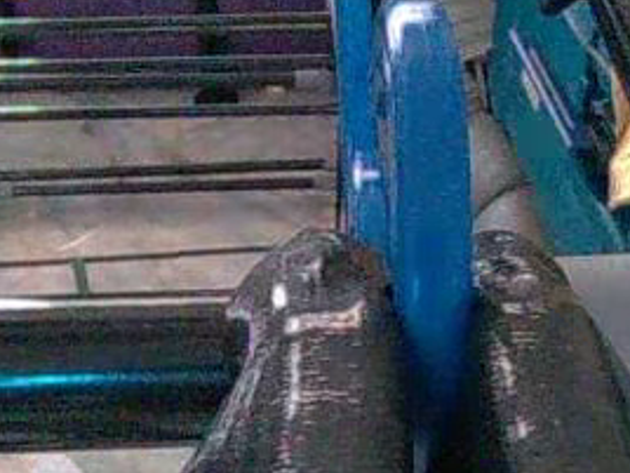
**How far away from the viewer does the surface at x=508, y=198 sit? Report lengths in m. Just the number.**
0.810

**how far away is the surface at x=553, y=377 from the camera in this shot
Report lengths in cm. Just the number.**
6.9

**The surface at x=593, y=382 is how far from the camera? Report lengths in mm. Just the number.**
69

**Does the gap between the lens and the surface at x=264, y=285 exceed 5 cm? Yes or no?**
Yes

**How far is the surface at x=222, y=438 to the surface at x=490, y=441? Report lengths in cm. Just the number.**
1.9

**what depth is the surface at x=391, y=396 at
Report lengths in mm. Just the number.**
69

